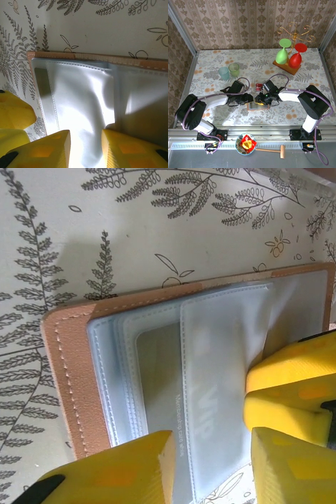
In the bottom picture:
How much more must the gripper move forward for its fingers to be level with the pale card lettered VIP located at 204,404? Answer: 0.027 meters in the pointing direction.
